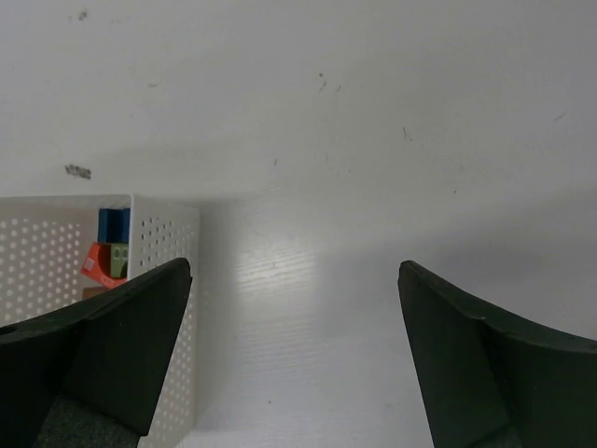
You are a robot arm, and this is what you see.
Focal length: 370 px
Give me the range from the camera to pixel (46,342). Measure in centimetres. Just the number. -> 6.9
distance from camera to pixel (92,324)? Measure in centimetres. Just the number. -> 8.3
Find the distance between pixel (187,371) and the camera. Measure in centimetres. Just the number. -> 31.7
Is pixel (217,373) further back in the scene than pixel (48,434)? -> yes
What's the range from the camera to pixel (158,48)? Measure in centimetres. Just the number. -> 36.4
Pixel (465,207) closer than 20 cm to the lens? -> no
